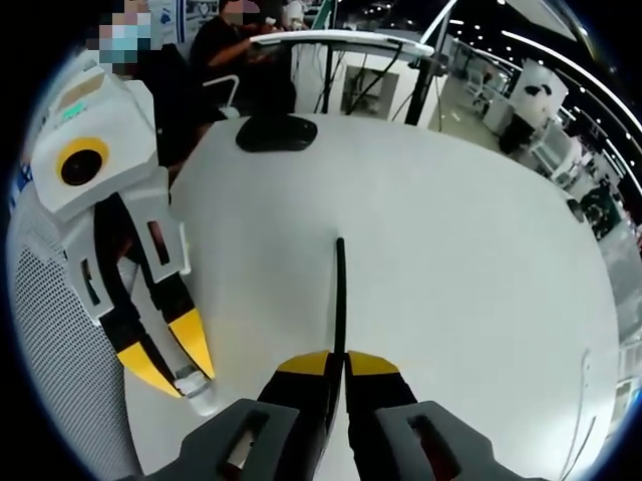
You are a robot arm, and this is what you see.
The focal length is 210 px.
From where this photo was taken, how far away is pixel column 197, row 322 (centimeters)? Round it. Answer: 10 cm from the camera.
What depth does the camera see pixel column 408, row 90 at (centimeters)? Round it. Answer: I'd say 116 cm.
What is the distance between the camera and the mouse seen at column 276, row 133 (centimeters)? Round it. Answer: That's 21 cm.
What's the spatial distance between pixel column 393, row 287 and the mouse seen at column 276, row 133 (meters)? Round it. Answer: Straight line: 0.20 m.
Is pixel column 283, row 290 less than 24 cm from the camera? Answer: Yes.
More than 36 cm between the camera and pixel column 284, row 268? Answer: No.
